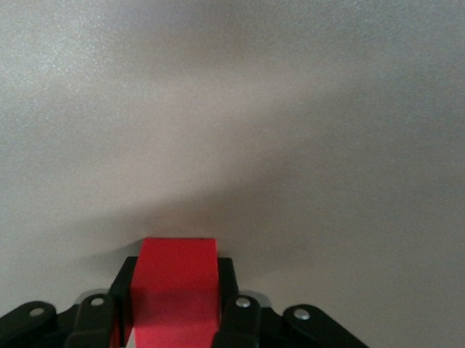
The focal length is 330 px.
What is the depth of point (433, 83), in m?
0.129
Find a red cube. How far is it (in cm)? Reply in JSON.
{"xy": [176, 293], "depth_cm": 12.9}
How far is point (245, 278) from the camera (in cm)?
16.2
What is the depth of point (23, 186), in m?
0.147
